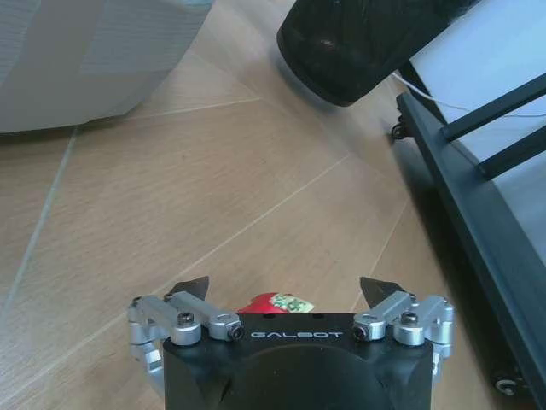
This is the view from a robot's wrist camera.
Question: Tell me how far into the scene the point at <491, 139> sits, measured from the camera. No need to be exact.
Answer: 1046 millimeters

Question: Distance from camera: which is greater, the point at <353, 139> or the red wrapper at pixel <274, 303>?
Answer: The point at <353, 139>

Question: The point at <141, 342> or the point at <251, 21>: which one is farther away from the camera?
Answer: The point at <251, 21>

